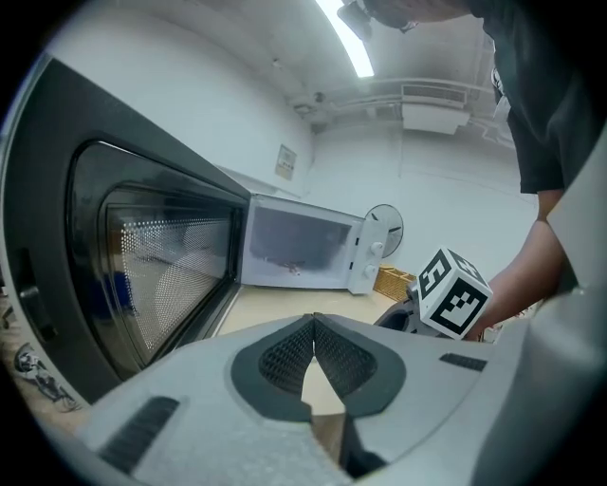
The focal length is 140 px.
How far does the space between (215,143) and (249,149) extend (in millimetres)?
504

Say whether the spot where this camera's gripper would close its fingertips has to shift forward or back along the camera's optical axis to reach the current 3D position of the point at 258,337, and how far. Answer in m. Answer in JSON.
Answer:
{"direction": "back", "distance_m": 0.040}

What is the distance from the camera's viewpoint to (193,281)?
0.494ft

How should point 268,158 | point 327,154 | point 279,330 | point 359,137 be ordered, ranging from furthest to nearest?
point 327,154 > point 359,137 > point 268,158 > point 279,330

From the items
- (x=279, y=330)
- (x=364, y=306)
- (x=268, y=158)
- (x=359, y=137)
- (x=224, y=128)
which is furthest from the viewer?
(x=359, y=137)

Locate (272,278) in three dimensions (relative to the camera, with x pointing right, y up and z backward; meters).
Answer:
(-0.098, -0.096, -0.383)

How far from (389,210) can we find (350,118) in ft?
6.967

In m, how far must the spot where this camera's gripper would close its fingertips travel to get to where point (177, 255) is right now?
0.147

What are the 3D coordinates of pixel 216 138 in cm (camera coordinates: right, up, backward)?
(-110.5, 127.9, -132.9)

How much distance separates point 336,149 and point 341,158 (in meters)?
0.272

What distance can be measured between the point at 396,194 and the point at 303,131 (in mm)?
2135

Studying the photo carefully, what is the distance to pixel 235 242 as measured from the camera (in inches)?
11.30

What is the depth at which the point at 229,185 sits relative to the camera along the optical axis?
17.8 centimetres

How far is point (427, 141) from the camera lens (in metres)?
1.685

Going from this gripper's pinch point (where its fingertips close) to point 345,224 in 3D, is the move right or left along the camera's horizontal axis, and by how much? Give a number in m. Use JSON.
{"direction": "right", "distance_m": 0.101}

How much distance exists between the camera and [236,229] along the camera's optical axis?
28.2cm

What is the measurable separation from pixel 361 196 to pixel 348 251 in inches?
87.47

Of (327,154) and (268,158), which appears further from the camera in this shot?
(327,154)

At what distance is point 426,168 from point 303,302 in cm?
271.7

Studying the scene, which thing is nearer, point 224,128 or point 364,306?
point 364,306

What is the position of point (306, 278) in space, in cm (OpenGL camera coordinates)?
(-0.4, -10.5, -42.7)

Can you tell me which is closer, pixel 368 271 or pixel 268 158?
pixel 368 271

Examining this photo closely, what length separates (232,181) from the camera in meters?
0.187

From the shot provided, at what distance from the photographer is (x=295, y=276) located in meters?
0.425

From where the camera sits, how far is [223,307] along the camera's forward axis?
0.745ft

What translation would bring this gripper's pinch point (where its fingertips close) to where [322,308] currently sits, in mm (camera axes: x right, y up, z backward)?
(31, -116, -250)

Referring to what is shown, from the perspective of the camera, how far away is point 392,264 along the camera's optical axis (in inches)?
82.02
